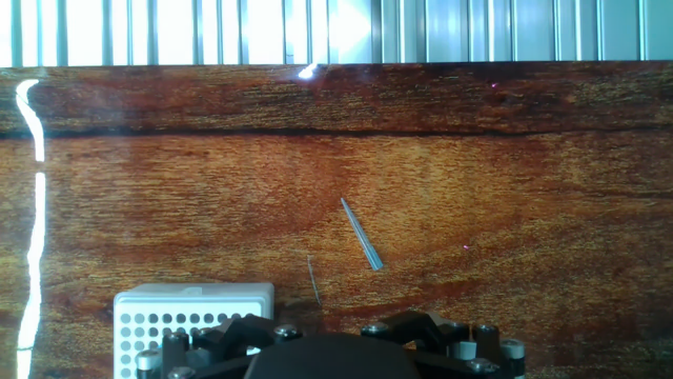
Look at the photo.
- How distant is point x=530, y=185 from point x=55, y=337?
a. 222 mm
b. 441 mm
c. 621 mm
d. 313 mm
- b
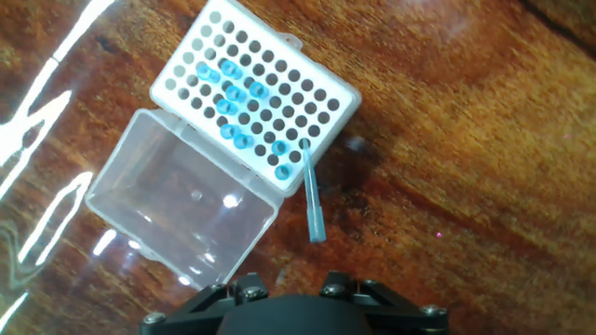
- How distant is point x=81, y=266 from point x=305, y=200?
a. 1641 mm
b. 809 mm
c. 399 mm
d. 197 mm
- d
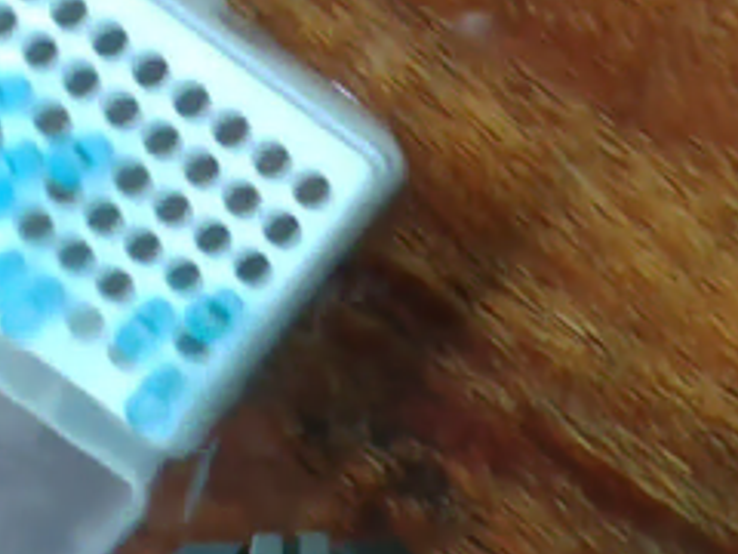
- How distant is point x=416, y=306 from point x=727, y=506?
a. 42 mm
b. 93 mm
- b
